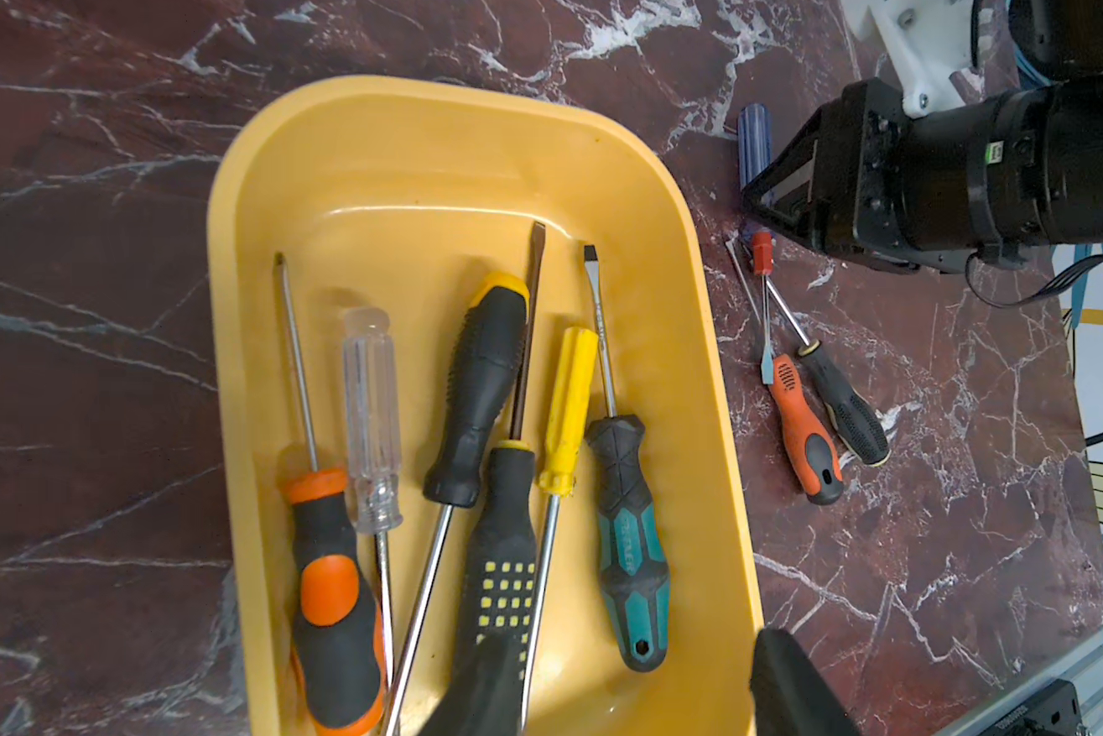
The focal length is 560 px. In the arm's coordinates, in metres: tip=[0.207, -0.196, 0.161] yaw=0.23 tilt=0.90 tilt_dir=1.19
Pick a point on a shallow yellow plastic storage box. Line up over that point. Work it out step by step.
Shallow yellow plastic storage box: at (439, 164)
Where the gripper would land: (404, 554)
Error right in the picture: about -0.006 m (measured parallel to the ground, though from here the point appears right of the landing spot)
Error up in the picture: about 0.136 m
Picture right, in the arm's axes = (cos(yaw), sin(yaw)) = (cos(0.23), sin(0.23)) = (0.974, 0.228)
Picture up, in the arm's axes = (-sin(yaw), cos(yaw)) = (-0.228, 0.974)
Move = error right * picture right + error up * picture up = -0.006 * (0.974, 0.228) + 0.136 * (-0.228, 0.974) = (-0.037, 0.131) m
Goal = tip + move = (0.207, -0.196) + (-0.037, 0.131) = (0.170, -0.065) m
Distance to move = sqrt((-0.037)^2 + 0.131^2) = 0.136 m
Lined up before the move (within 0.02 m)? 0.136 >= 0.02, so no
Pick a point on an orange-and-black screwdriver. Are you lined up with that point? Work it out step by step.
Orange-and-black screwdriver: at (807, 435)
Where the gripper would land: (404, 554)
Error right in the picture: about 0.207 m
Error up in the picture: about 0.047 m
Picture right, in the arm's axes = (cos(yaw), sin(yaw)) = (cos(0.23), sin(0.23)) = (0.974, 0.228)
Picture up, in the arm's axes = (-sin(yaw), cos(yaw)) = (-0.228, 0.974)
Move = error right * picture right + error up * picture up = 0.207 * (0.974, 0.228) + 0.047 * (-0.228, 0.974) = (0.191, 0.093) m
Goal = tip + move = (0.207, -0.196) + (0.191, 0.093) = (0.398, -0.103) m
Distance to move = sqrt(0.191^2 + 0.093^2) = 0.212 m
Lined up (within 0.02 m)? 0.212 >= 0.02, so no
